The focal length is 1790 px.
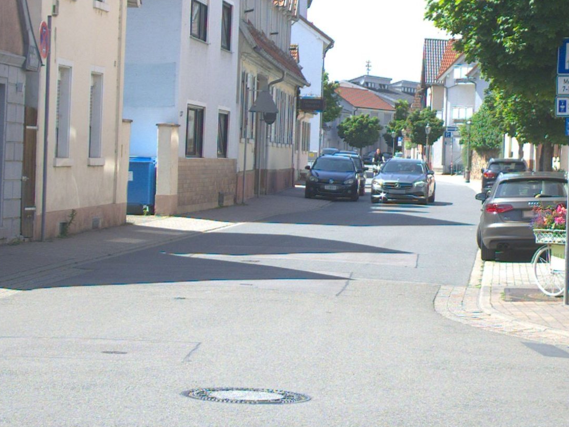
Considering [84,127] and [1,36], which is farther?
[84,127]

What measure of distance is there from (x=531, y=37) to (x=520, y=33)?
47 centimetres

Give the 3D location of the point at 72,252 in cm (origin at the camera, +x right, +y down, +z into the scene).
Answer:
(-304, 56, 2575)

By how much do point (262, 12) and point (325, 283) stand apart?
31.1 m

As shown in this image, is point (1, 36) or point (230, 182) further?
point (230, 182)

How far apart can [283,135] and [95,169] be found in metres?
28.2

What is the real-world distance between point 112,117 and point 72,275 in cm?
1072

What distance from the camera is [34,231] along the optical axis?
27571 mm

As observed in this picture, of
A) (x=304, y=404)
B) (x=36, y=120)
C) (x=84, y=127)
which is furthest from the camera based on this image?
(x=84, y=127)

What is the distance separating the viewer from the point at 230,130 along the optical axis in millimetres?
45575

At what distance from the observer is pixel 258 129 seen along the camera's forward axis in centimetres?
5157

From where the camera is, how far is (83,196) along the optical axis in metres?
30.4

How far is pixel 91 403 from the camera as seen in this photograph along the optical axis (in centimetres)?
1034

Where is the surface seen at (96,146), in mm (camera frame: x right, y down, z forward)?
(-3283, -1171, 31249)

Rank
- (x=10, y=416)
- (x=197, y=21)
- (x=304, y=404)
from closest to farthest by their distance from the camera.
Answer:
(x=10, y=416) < (x=304, y=404) < (x=197, y=21)

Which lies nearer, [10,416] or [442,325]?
[10,416]

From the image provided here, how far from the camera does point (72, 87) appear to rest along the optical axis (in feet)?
97.4

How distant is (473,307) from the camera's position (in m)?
20.5

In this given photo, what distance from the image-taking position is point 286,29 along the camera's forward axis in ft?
201

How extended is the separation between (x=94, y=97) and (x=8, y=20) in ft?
17.7

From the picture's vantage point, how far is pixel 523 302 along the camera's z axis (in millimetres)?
20698

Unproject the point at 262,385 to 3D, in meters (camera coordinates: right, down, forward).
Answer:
(-0.14, 1.09, 11.46)

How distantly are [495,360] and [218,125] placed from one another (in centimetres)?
3012
